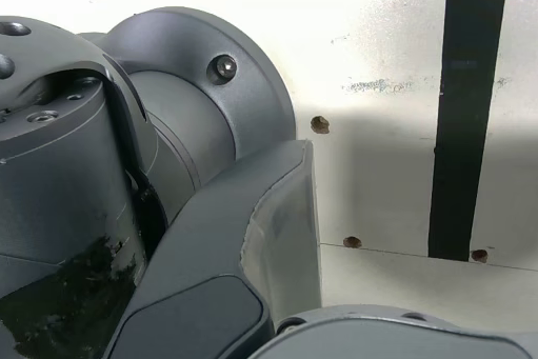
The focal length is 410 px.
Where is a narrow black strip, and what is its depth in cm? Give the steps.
Position in the image: (465, 88)
Edges: (440, 90), (490, 95)
Apparent size = sqrt((490 - 440)^2 + (95 - 90)^2) = 50 px
Real size: about 2.0 cm
Distance from the camera = focal length * real size / apparent size = 410 * 2.0 / 50 = 16.4 cm
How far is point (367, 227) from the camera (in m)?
0.216
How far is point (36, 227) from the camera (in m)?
0.095
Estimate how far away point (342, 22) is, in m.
0.164
